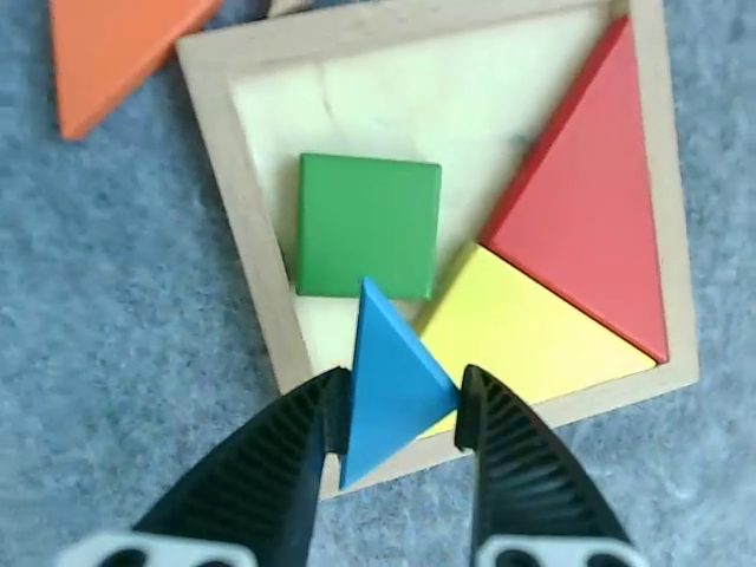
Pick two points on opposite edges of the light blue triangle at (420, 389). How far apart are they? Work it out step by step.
Physical span ≈ 2.2 cm
Edge pixels: (353, 382), (457, 394)
Apparent span = √((457 − 353)² + (394 − 382)²) = 105 px
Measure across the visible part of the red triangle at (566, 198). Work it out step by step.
Physical span ≈ 4.3 cm
Edge pixels: (497, 206), (648, 189)
Apparent span = √((648 − 497)² + (206 − 189)²) = 152 px
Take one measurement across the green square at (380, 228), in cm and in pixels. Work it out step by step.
Physical span ≈ 3.5 cm
Edge pixels: (298, 224), (436, 231)
Apparent span = √((436 − 298)² + (231 − 224)²) = 138 px
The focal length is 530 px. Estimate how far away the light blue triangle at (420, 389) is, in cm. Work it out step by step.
Depth = focal length × physical span / apparent span = 530 × 2.2 / 105 = 11.1 cm
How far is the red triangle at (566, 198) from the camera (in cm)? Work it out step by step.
Depth = focal length × physical span / apparent span = 530 × 4.3 / 152 = 15.0 cm
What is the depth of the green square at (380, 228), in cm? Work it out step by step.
Depth = focal length × physical span / apparent span = 530 × 3.5 / 138 = 13.4 cm
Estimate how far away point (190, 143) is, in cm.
13.1
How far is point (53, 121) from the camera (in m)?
0.124
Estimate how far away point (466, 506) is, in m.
0.162
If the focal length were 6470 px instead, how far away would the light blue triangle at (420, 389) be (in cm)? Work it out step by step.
Depth = focal length × physical span / apparent span = 6470 × 2.2 / 105 = 135.6 cm
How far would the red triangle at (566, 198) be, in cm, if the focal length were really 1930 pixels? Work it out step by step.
Depth = focal length × physical span / apparent span = 1930 × 4.3 / 152 = 54.6 cm
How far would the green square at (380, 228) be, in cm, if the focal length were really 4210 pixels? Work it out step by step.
Depth = focal length × physical span / apparent span = 4210 × 3.5 / 138 = 106.8 cm
